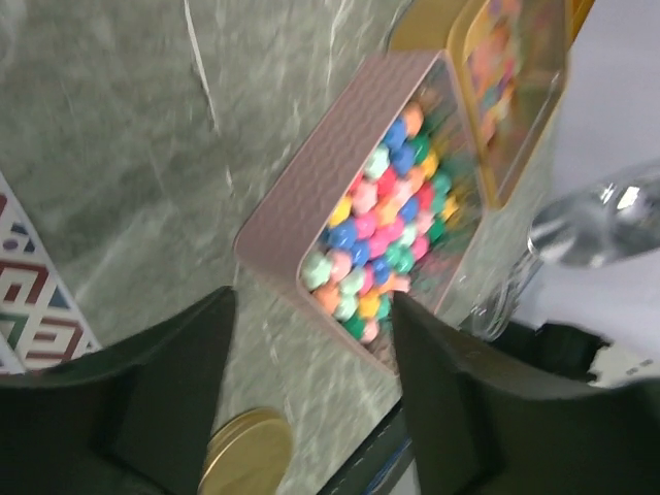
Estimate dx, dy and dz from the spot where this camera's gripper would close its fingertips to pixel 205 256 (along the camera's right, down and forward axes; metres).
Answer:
(-0.059, -0.014, 0.065)

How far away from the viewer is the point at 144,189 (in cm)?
18.0

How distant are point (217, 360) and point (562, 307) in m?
0.886

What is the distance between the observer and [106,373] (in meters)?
0.069

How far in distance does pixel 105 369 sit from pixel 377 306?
26.4cm

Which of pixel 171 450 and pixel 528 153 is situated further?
pixel 528 153

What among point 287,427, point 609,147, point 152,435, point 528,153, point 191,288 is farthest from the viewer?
point 609,147

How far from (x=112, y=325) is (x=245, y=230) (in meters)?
0.081

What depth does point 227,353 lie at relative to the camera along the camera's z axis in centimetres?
14.0

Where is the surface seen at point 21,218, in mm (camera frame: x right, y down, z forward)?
(-114, -12, 148)

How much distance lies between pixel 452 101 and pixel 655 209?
0.136m

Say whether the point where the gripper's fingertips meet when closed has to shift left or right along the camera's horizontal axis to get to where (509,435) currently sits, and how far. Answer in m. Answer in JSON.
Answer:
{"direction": "right", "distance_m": 0.031}

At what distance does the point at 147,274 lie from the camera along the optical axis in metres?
0.192

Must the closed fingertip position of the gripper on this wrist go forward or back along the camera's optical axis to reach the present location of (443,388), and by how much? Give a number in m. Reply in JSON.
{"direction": "back", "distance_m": 0.064}

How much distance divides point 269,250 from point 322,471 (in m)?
0.259

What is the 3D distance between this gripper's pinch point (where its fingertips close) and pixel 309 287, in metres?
0.110

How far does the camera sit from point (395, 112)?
0.722 feet

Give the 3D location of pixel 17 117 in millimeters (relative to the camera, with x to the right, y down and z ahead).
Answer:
(-110, -47, 141)

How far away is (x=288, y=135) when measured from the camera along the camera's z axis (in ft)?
0.766

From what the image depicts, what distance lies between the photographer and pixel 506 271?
2.050 ft

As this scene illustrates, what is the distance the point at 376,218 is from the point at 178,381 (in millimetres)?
220

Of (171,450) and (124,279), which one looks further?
(124,279)

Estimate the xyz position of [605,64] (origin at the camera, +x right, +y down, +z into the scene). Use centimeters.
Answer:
(40.8, -27.3, 58.7)

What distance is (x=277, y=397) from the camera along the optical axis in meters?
0.290

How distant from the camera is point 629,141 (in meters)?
0.617

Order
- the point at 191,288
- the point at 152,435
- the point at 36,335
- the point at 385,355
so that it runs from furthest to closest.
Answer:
1. the point at 385,355
2. the point at 191,288
3. the point at 36,335
4. the point at 152,435

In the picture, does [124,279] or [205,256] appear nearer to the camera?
[124,279]
